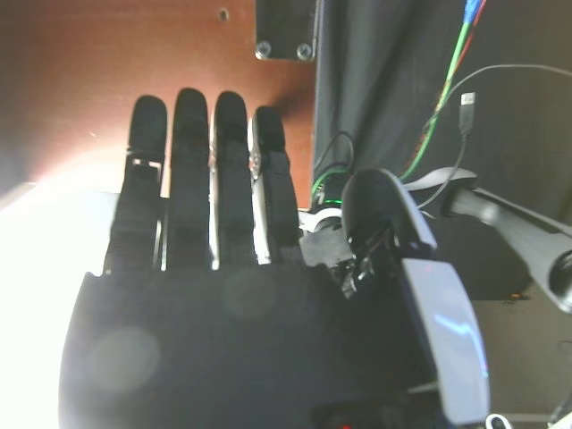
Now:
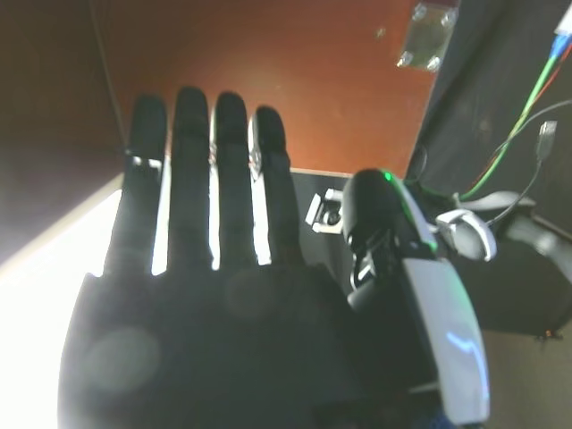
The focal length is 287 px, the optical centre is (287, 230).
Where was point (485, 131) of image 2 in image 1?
[427, 107]
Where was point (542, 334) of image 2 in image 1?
[509, 298]
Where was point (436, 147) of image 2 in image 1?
[381, 128]
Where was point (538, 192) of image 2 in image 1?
[486, 162]
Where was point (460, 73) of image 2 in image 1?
[393, 50]
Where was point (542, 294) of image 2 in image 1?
[503, 260]
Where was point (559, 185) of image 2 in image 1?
[505, 152]
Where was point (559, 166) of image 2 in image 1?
[502, 134]
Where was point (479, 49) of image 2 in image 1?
[408, 24]
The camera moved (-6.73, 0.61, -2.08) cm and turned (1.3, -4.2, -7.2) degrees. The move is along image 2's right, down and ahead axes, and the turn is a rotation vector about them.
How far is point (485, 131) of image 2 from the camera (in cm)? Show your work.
In image 1: (427, 107)
Lens distortion: too large to triangulate
Depth ≈ 71.9 cm
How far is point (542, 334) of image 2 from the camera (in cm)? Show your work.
In image 1: (509, 298)
Lens distortion: too large to triangulate
Depth ≈ 105.7 cm
